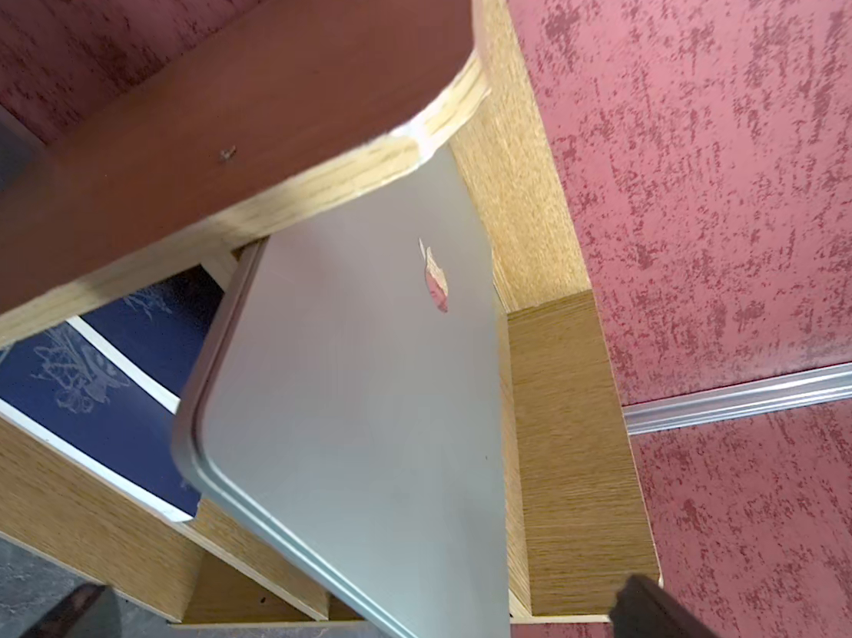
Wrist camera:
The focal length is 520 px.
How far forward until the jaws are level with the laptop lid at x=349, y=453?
Along the tool axis, the laptop lid at x=349, y=453 sits beyond the tool tip by 0.06 m.

